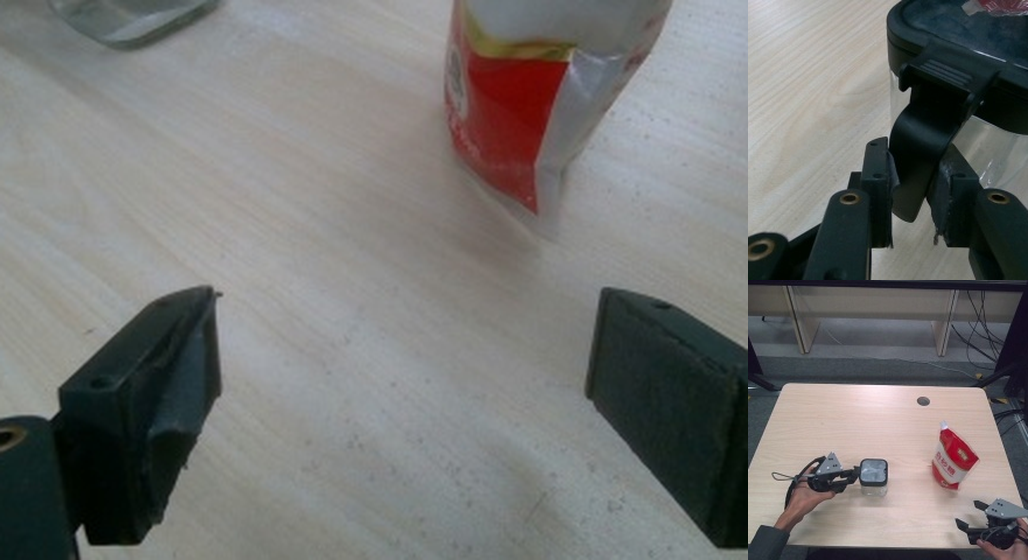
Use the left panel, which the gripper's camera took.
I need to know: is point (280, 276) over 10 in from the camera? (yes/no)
no

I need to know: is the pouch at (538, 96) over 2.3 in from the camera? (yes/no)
yes

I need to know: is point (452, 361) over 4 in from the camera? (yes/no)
yes

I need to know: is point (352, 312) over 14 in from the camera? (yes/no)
no

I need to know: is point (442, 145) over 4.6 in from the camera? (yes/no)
yes

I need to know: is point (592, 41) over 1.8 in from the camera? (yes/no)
yes

